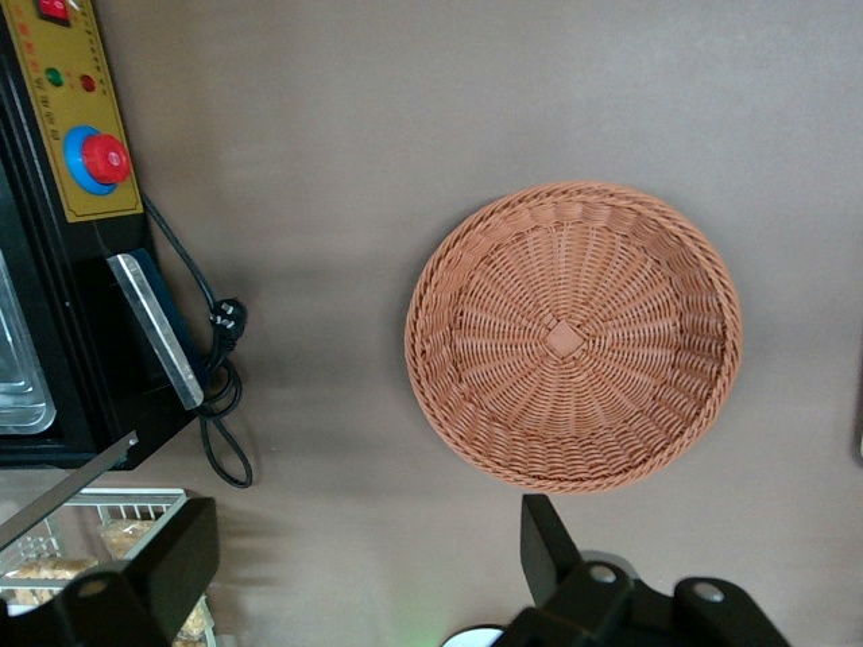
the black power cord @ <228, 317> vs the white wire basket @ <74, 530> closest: The black power cord.
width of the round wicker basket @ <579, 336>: 28.9 cm.
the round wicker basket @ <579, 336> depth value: 50.3 cm.
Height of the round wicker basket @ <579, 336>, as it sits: 5.6 cm.
